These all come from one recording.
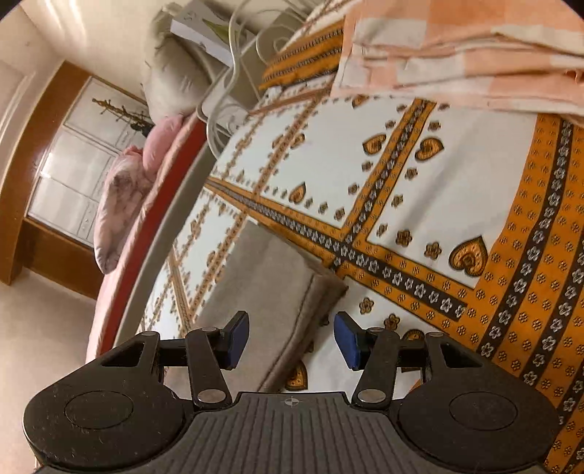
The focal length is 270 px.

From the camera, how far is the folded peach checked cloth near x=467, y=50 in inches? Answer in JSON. {"estimate_in": 5.9}
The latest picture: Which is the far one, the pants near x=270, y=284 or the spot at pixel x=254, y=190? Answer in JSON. {"estimate": "spot at pixel x=254, y=190"}
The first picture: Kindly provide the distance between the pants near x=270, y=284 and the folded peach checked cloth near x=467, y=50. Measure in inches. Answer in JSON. {"estimate_in": 11.0}
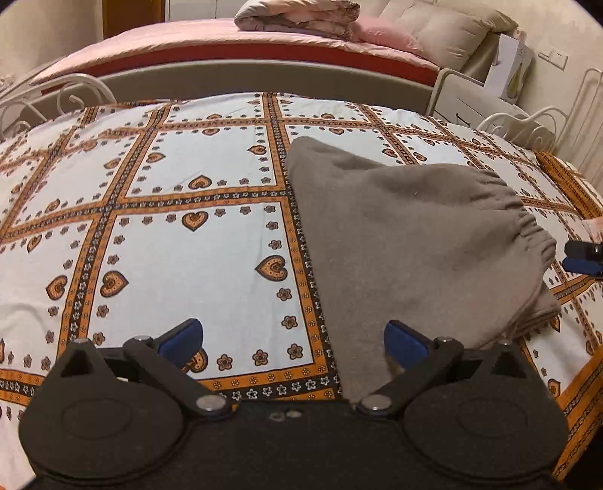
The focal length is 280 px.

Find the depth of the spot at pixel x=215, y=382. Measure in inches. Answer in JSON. {"estimate_in": 6.5}
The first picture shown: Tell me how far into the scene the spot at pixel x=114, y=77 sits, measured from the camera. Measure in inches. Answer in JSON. {"estimate_in": 90.2}
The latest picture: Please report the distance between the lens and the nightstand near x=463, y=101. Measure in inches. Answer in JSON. {"estimate_in": 34.7}
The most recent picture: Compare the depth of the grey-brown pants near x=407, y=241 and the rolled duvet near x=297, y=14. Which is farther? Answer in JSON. {"estimate": "rolled duvet"}
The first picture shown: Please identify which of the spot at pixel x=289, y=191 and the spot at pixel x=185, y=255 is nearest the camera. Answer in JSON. {"estimate": "spot at pixel x=289, y=191"}
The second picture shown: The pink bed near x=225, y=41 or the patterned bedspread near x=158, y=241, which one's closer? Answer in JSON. {"estimate": "patterned bedspread"}
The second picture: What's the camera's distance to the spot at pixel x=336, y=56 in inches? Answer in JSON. {"estimate_in": 36.0}
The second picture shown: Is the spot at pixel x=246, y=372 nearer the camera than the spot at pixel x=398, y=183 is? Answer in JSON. {"estimate": true}
